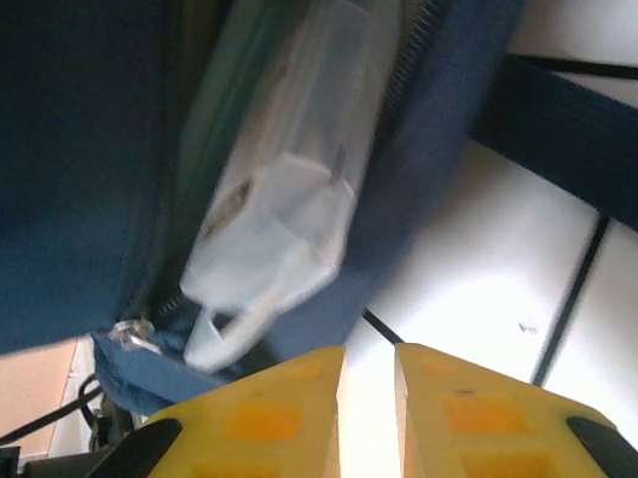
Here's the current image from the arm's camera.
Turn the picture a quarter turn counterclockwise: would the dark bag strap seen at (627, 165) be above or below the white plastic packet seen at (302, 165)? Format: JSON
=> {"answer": "above"}
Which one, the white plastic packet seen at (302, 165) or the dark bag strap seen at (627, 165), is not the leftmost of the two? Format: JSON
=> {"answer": "the dark bag strap"}
